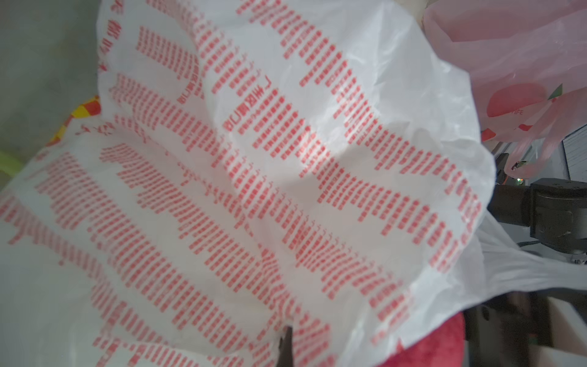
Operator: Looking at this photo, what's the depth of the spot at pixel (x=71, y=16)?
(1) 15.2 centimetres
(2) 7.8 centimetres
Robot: 1
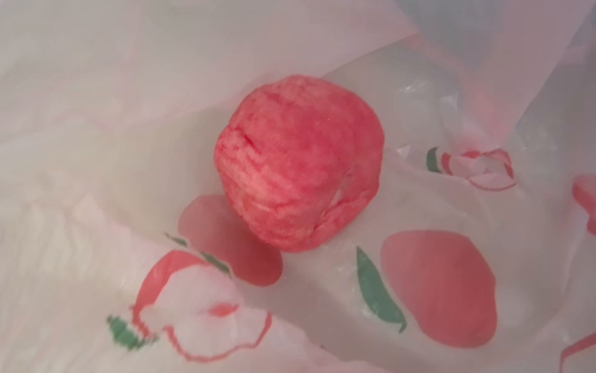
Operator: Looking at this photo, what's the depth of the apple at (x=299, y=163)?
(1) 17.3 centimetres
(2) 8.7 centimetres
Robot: 1
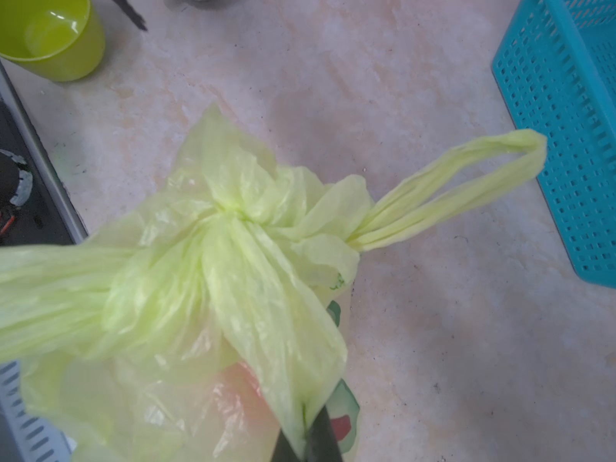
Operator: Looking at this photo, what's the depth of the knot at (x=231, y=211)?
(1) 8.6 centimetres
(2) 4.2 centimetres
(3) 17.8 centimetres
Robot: 1
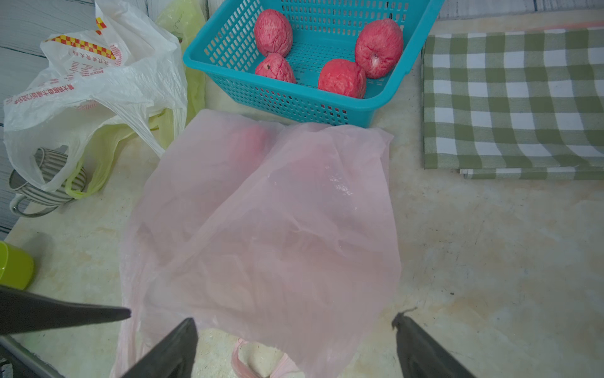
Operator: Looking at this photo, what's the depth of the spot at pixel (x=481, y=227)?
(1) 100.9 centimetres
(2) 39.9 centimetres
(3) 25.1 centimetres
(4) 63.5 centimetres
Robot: 3
